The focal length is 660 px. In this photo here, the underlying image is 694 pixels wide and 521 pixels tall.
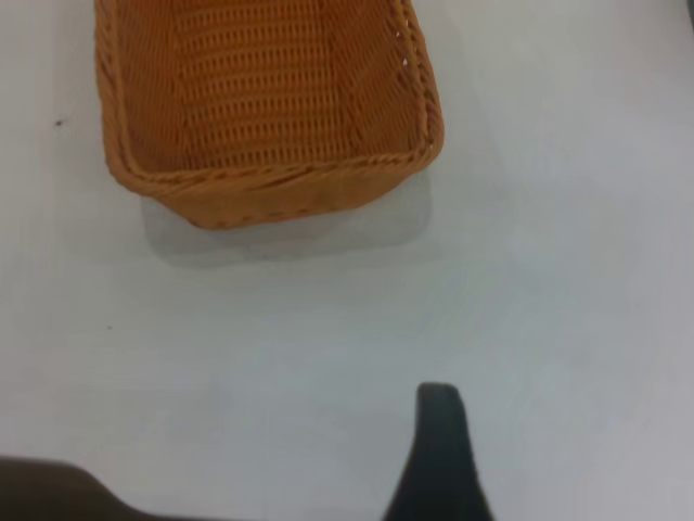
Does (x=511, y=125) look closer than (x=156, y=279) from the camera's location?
No

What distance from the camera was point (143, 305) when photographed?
441 millimetres

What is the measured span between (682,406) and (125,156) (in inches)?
14.88

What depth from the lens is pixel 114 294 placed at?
443mm

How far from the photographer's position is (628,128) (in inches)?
20.73

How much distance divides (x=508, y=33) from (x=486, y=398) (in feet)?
1.05

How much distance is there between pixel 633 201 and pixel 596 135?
0.06 meters

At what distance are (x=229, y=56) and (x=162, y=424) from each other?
277 mm

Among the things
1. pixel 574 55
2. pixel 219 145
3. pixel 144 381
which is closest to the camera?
pixel 144 381

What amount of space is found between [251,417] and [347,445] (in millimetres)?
62

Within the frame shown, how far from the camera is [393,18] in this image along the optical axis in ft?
1.41

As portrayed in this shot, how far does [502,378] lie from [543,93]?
245 mm

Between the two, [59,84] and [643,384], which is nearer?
[643,384]

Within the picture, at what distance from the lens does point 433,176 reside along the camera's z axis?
0.50m

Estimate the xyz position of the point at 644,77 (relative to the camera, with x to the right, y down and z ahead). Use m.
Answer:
(0.251, -0.156, 0.550)

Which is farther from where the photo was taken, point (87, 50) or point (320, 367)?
point (87, 50)

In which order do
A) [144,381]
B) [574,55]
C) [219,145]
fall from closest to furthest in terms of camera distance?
[144,381] → [219,145] → [574,55]

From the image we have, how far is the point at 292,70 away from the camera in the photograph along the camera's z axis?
1.665 feet

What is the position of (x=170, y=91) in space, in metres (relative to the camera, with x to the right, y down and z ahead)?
(-0.122, -0.125, 0.475)

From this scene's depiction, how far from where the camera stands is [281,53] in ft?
1.68

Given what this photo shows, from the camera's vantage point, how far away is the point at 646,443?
41.8cm

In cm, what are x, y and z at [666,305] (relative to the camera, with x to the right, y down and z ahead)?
(22.5, 2.8, 46.1)

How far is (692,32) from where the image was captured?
57.6 cm
